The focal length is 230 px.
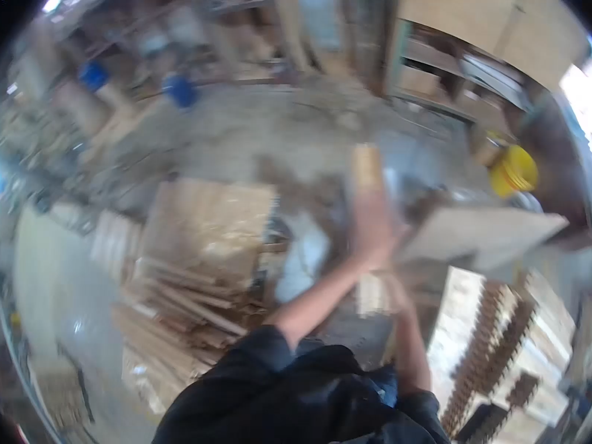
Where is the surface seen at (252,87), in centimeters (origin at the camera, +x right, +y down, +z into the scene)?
(-34.9, -106.1, 154.3)

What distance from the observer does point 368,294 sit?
1.672ft

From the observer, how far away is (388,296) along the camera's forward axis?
50.0 centimetres

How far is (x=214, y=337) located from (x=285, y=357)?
473 millimetres

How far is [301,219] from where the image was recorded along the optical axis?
1.545 metres

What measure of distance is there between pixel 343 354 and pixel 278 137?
153.5cm

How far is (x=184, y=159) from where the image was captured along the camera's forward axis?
1.631m

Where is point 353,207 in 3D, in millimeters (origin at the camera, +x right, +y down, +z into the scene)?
(144, -38, 563)

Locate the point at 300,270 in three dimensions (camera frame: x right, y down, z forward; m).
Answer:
(0.029, 0.301, 1.385)

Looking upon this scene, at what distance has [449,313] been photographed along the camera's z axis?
51.7 cm

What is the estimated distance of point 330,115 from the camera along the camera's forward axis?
1675 millimetres

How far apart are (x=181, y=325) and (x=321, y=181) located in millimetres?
1323

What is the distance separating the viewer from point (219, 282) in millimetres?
740

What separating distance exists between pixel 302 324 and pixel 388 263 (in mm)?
259

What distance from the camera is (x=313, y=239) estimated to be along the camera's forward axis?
1513mm

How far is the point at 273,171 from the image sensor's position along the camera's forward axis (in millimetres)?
1613

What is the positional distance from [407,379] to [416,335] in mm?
108
